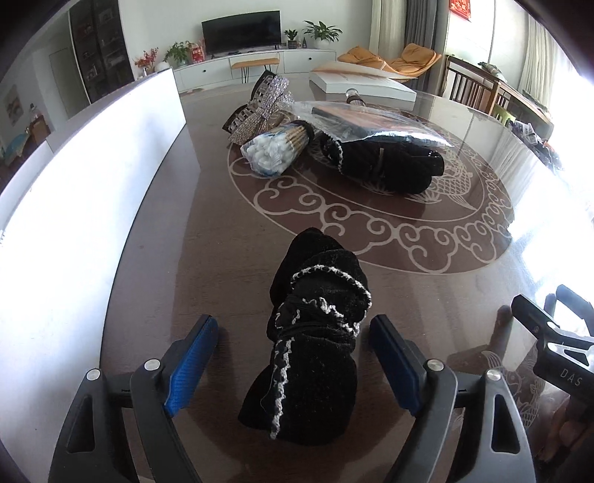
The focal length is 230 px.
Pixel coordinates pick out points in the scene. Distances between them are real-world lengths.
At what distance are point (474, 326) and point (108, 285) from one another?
26.6 cm

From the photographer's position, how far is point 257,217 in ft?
0.557

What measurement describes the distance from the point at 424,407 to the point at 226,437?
9.7cm

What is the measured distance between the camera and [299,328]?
0.270ft

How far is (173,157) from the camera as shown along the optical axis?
232 mm

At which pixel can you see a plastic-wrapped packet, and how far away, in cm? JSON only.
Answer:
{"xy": [371, 123], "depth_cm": 17.2}

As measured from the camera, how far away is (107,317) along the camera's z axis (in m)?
0.124

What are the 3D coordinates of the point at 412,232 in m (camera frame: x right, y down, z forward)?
(0.094, -0.020, 0.159)

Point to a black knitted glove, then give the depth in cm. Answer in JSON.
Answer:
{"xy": [316, 334], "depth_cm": 7.9}

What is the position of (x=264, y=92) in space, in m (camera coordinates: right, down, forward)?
(-0.029, -0.175, 0.195)

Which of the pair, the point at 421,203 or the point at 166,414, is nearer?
the point at 166,414

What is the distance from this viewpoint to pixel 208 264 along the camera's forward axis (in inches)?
5.83

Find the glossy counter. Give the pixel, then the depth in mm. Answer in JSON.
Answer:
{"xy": [426, 316], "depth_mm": 123}

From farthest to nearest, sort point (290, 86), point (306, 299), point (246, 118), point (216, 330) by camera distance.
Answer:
point (290, 86) → point (246, 118) → point (216, 330) → point (306, 299)

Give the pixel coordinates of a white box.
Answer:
(74,207)

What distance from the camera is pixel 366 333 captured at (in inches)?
4.74

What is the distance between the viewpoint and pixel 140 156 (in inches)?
6.97

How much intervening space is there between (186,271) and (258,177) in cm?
10.6

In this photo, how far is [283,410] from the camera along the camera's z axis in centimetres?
6.0

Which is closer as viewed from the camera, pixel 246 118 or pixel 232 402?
pixel 232 402

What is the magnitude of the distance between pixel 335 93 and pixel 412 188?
30.7 cm

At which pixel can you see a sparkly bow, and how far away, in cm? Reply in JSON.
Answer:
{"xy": [259, 108], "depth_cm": 19.5}
